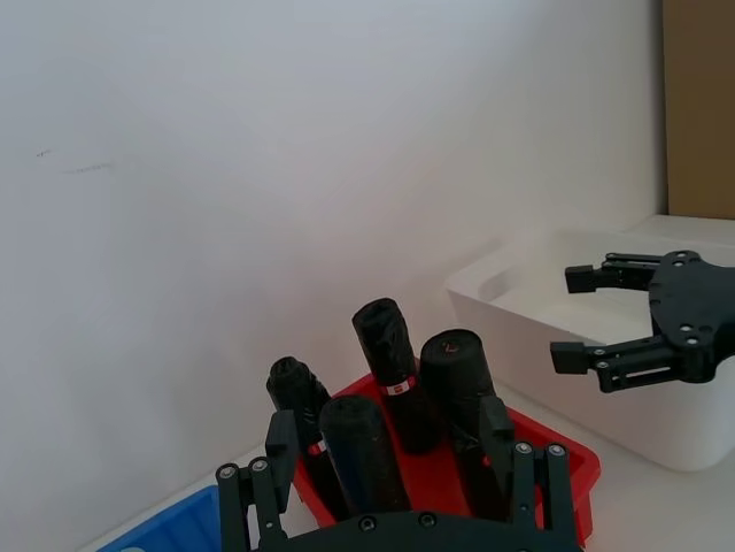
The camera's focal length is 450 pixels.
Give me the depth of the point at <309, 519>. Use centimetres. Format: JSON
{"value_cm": 42.5}
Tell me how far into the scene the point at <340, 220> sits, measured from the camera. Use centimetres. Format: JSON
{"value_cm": 54.5}
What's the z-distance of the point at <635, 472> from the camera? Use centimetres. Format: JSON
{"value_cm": 36.8}
